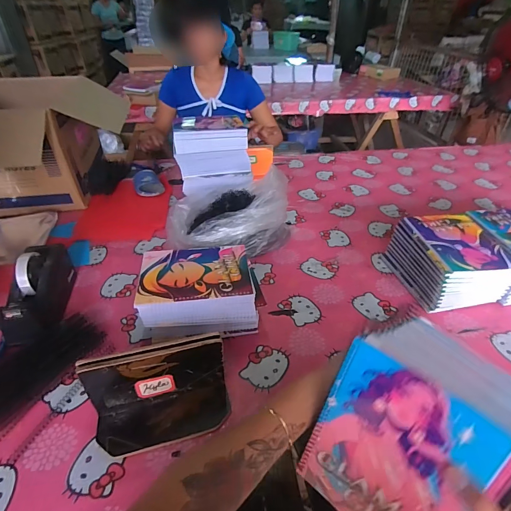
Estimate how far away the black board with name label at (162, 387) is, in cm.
47.1
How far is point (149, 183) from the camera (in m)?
1.048
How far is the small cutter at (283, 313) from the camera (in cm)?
66.6
